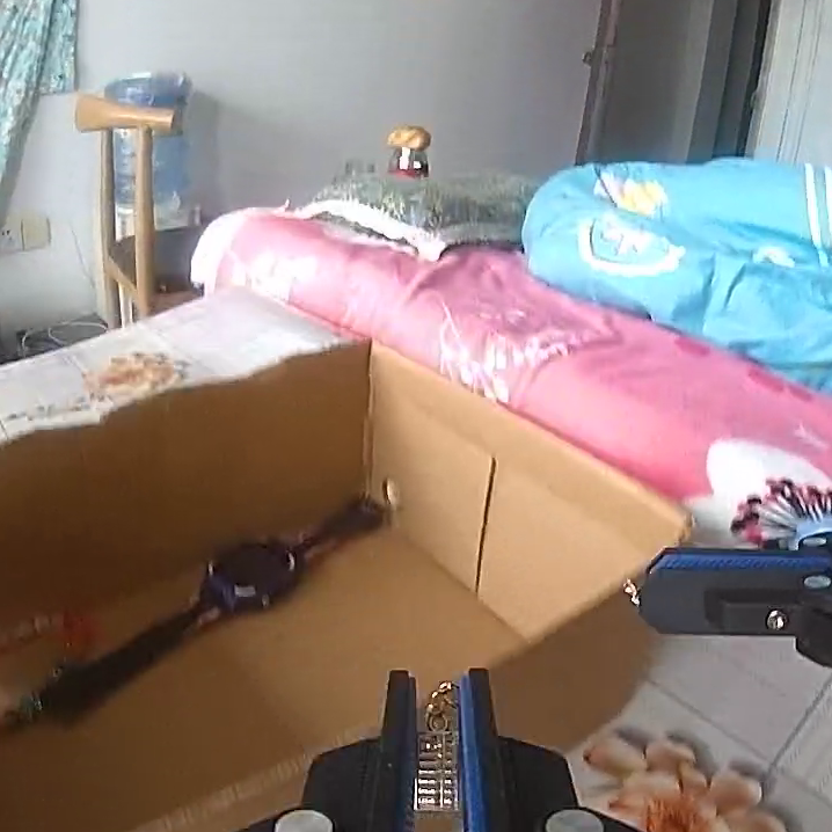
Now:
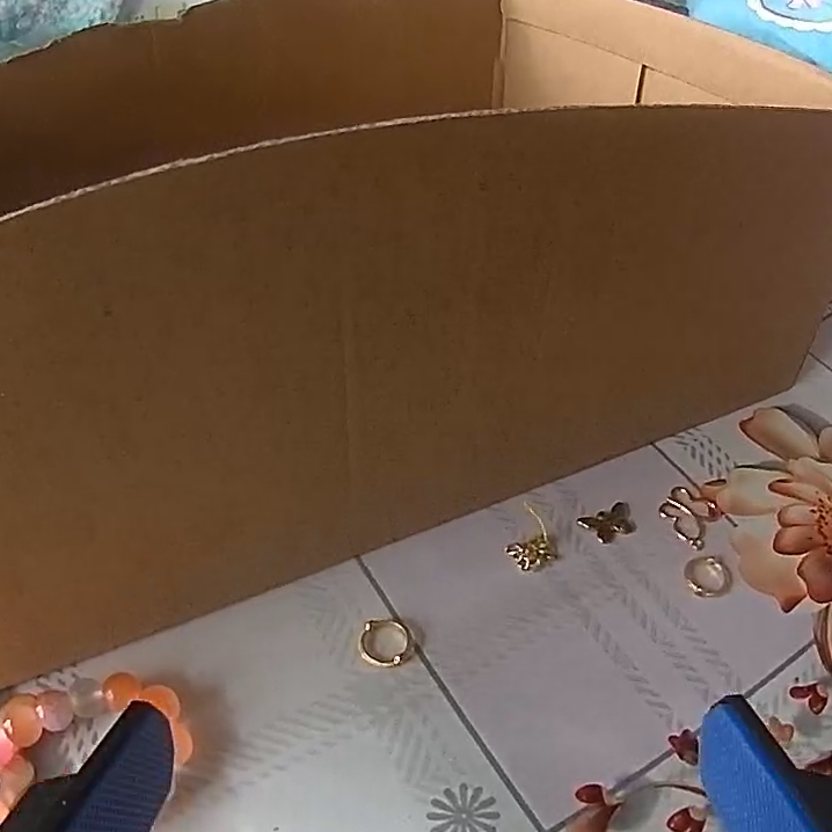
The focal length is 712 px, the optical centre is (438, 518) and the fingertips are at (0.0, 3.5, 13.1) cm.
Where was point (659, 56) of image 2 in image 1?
[507, 453]
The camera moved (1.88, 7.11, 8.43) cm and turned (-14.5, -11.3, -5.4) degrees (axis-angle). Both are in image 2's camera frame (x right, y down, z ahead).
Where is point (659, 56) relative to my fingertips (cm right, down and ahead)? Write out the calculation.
Match in image 1: (507, 453)
Lens distortion: too large to triangulate
Depth by eye ≈ 22.3 cm
Right of the camera ≈ 8.5 cm
Down from the camera ≈ -17.8 cm
From the fingertips = (right, down, depth) − fingertips = (8.5, -17.8, 22.3) − (0.0, 3.5, 13.1) = (8.5, -21.3, 9.2) cm
Is that point where the fingertips would close? no
